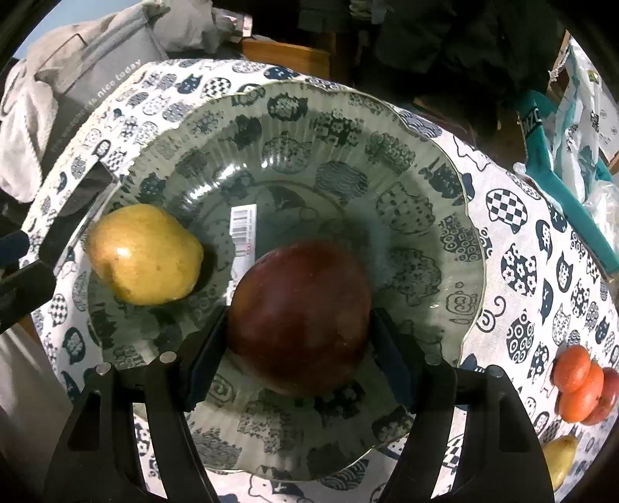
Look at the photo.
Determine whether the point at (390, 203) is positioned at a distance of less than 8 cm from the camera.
No

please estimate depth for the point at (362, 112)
~15.6 cm

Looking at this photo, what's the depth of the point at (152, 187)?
~16.7 cm

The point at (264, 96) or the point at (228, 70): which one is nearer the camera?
The point at (264, 96)

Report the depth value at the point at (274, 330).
~8.7 cm

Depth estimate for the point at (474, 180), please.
~14.6 cm

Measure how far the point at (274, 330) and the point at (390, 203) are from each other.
~11.7 cm

